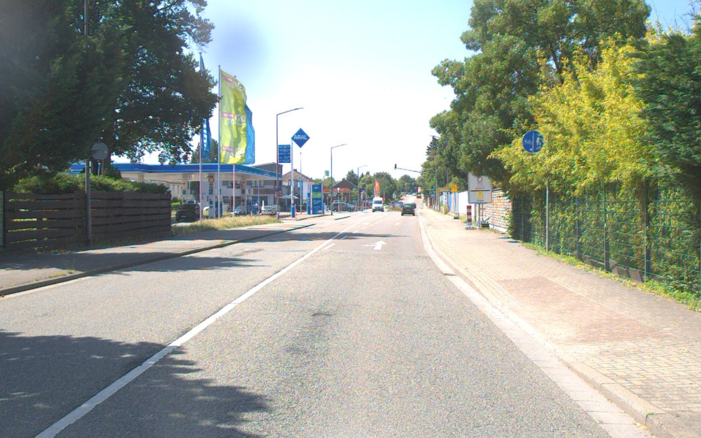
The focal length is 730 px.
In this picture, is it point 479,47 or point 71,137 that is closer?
point 71,137

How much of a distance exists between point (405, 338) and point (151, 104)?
27049mm

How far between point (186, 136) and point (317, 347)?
33.6 m

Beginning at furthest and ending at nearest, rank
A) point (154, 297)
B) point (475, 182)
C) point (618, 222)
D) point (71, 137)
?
point (475, 182)
point (71, 137)
point (618, 222)
point (154, 297)

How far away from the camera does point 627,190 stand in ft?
41.5

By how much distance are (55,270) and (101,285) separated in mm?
3302

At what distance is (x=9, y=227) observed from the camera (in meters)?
20.1

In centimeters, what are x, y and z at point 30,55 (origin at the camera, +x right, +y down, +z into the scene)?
(-780, -379, 1781)

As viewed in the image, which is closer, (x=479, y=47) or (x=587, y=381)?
(x=587, y=381)

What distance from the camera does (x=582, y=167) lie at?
1622cm

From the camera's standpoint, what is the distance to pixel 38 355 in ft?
25.2

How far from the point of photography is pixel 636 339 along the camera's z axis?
26.3ft

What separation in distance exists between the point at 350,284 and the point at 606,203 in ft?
19.0

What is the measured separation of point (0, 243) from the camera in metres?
19.4

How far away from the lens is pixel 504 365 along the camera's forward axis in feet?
23.3

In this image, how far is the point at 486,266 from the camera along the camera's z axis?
1655 centimetres

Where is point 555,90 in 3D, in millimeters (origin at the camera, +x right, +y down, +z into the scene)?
(5956, -3551, 20895)

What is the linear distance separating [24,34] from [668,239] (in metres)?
16.0

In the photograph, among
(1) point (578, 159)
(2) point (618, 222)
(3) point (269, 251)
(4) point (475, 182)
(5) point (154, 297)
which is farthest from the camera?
(4) point (475, 182)

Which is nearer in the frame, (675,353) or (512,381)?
(512,381)

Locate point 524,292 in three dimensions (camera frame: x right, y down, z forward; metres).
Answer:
(2.96, 1.19, 12.28)

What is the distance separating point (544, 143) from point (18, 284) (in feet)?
42.9

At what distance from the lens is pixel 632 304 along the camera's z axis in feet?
33.6
